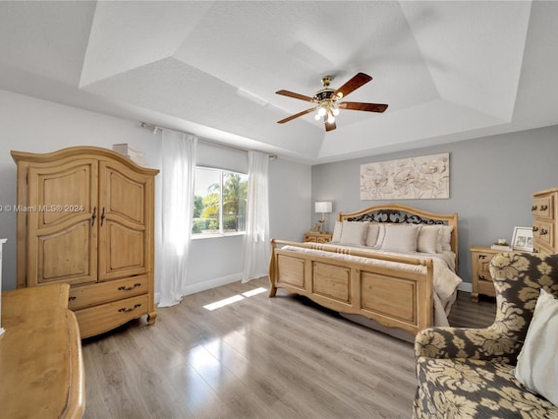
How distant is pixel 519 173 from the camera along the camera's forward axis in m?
3.31

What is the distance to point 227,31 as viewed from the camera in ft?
6.41

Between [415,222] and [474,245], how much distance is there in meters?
0.83

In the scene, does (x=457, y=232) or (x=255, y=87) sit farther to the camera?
(x=457, y=232)

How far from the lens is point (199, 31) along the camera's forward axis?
1943mm

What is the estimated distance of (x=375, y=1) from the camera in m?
1.68

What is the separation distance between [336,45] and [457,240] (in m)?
3.31

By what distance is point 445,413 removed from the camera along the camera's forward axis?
101 centimetres

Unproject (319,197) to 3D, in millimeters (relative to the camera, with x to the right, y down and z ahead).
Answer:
(930, -282, 5467)

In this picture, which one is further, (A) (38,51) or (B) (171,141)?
(B) (171,141)

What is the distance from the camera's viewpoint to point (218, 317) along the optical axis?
108 inches

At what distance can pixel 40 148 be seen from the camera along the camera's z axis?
2.32m

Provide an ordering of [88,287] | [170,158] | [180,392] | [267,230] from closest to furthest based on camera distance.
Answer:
[180,392] < [88,287] < [170,158] < [267,230]

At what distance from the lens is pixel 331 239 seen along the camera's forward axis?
4.70 metres

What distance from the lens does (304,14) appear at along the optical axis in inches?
70.5

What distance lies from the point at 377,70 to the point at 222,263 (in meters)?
3.42

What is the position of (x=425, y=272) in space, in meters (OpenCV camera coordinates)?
(1.30, 0.57, 2.12)

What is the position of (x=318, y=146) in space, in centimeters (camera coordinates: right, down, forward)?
(76, -123, 457)

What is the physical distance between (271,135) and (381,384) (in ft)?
10.8

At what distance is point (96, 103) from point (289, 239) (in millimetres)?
3896

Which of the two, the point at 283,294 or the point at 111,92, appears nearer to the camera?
the point at 111,92

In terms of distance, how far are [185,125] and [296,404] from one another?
3.10 meters

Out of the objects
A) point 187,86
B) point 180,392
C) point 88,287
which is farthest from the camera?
point 187,86
